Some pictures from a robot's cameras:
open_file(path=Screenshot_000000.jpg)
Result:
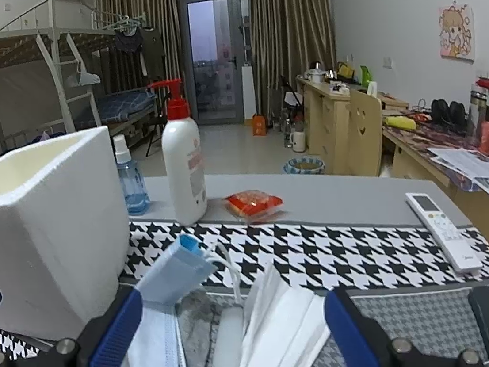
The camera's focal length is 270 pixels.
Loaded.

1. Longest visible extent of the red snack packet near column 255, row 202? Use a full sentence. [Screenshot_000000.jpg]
A ruler laid along the red snack packet near column 255, row 202 would read about 3.0 inches.
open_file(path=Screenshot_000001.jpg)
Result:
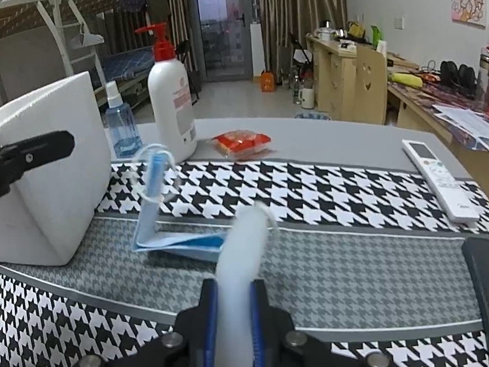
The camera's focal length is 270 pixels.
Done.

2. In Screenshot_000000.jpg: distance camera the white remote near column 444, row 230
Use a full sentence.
From the lens, the white remote near column 444, row 230 is about 11.5 inches away.
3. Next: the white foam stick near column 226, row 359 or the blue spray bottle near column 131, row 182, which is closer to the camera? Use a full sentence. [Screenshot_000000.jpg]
Out of the white foam stick near column 226, row 359 and the blue spray bottle near column 131, row 182, closest to the camera is the white foam stick.
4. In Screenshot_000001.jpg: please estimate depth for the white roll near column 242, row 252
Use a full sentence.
The estimated depth of the white roll near column 242, row 252 from the camera is 5.3 inches.
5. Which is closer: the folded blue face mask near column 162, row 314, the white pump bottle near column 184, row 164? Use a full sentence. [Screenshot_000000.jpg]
Between the folded blue face mask near column 162, row 314 and the white pump bottle near column 184, row 164, the one more in the foreground is the folded blue face mask.
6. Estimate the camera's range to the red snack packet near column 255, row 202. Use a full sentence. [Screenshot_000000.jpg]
By my estimate, the red snack packet near column 255, row 202 is 14.8 inches from the camera.
